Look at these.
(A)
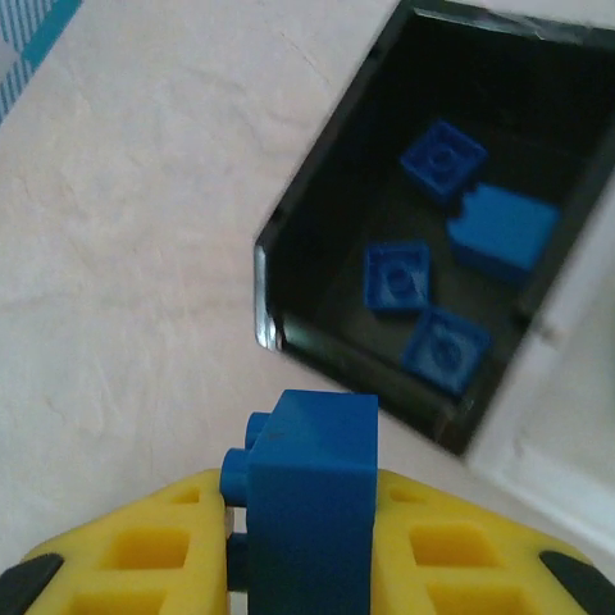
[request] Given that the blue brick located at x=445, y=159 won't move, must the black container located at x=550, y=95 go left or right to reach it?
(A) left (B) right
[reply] (A) left
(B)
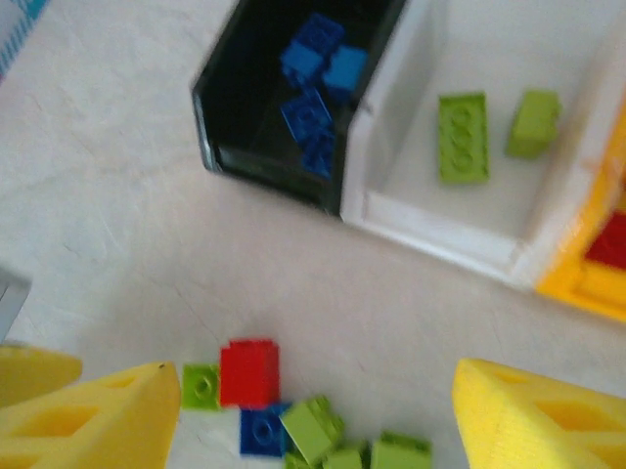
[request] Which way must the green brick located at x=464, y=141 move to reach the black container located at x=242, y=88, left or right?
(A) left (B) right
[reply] (A) left
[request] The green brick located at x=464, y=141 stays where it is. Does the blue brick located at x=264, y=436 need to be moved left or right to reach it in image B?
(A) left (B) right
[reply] (B) right
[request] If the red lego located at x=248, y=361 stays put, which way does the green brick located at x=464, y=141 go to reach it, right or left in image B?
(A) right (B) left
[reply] (B) left
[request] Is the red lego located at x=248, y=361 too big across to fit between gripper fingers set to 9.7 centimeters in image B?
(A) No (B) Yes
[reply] (A) No
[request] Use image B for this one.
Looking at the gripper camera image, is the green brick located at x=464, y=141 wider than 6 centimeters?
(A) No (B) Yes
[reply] (A) No
